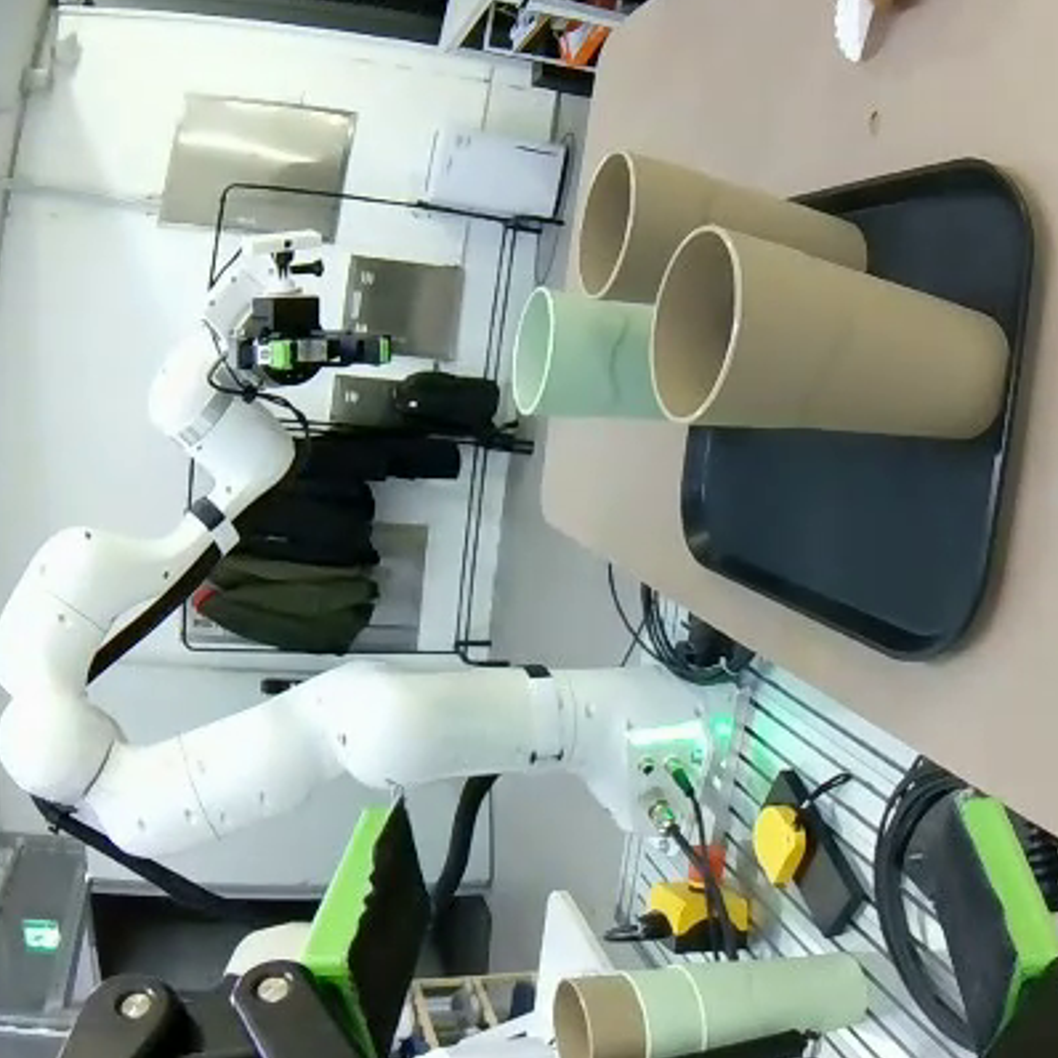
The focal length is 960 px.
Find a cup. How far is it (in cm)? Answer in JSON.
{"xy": [641, 206], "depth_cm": 47.7}
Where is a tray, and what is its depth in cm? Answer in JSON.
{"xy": [867, 532], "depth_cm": 54.4}
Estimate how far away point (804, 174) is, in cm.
62.4
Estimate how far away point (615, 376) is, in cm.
61.4
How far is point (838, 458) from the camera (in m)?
0.572
